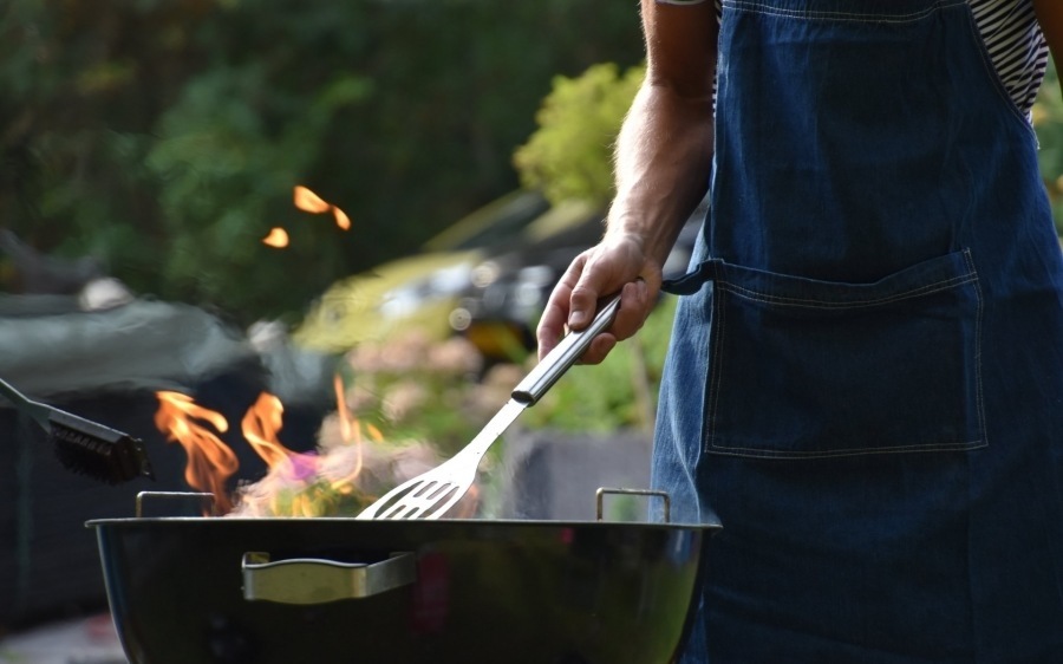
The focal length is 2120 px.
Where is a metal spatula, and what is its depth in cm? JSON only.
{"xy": [467, 461], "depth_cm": 190.9}
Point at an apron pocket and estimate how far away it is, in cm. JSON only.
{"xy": [845, 363], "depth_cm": 201.1}
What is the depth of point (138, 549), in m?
1.780
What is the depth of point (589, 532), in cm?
175.0
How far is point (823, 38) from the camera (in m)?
2.037
